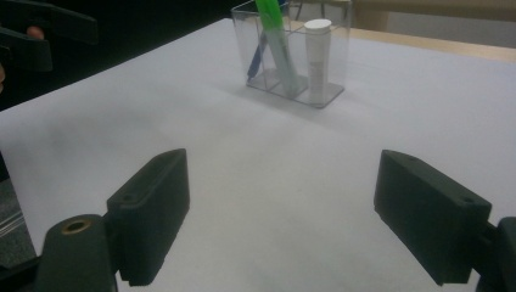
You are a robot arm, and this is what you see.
camera range to the blue pen (cm) ... 33
longest side of the white tube at column 318, row 26 (cm) ... 9
the white tube at column 318, row 26_width (cm) ... 2
the white tube at column 318, row 26 to the green highlighter at column 271, row 16 straight line (cm) ... 5
distance from camera to the green highlighter at column 271, row 16 (cm) ... 28
